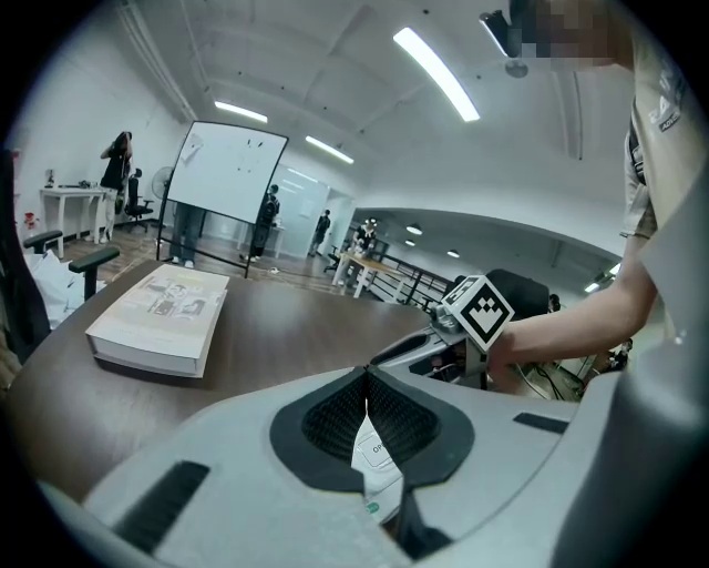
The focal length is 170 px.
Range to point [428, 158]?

3.077 m

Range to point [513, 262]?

3.888 m

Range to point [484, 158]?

2.070 m

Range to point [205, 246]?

2.614 m

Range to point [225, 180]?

1.198 m

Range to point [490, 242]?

4.229 m

